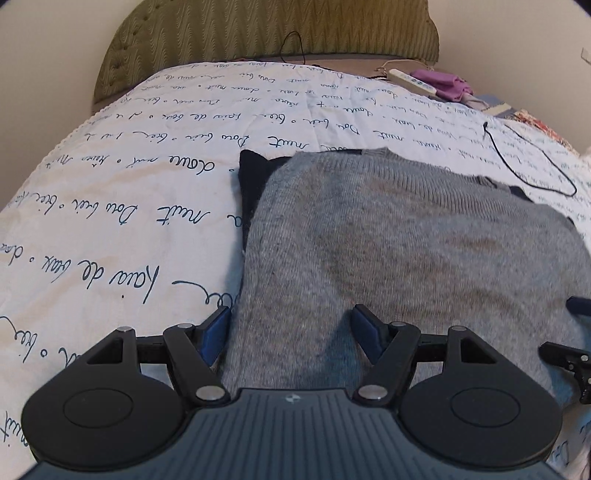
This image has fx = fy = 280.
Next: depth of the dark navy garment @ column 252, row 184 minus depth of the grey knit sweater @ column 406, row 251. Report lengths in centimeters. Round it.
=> 3
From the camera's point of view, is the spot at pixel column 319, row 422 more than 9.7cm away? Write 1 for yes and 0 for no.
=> 0
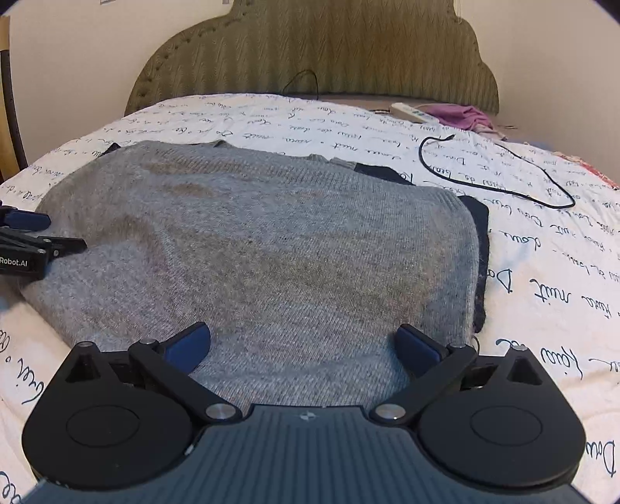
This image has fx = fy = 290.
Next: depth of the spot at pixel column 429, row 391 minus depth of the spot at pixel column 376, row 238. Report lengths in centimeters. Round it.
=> -12
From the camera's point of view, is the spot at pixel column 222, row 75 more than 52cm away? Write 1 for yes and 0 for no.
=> 1
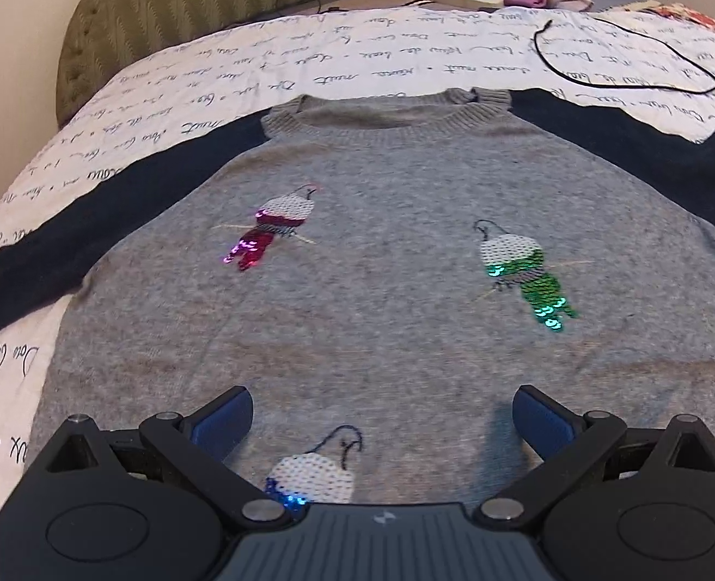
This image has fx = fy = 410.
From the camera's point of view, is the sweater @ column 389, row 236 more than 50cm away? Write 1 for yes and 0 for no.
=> 0
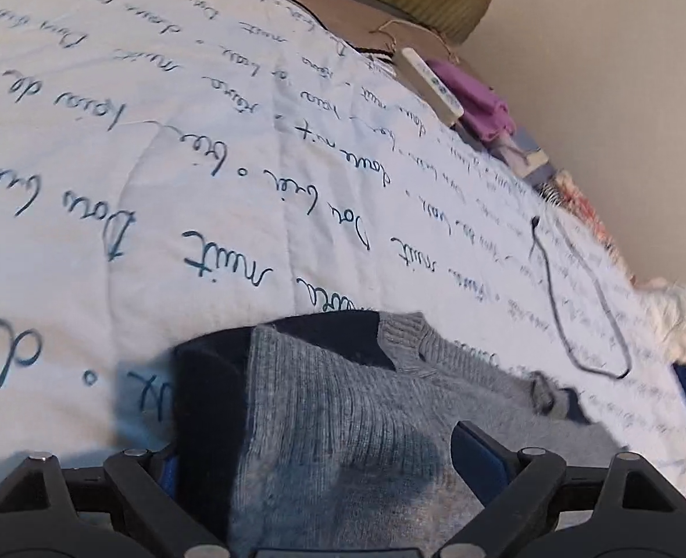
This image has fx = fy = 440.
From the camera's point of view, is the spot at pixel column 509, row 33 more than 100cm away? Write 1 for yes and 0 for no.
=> 1
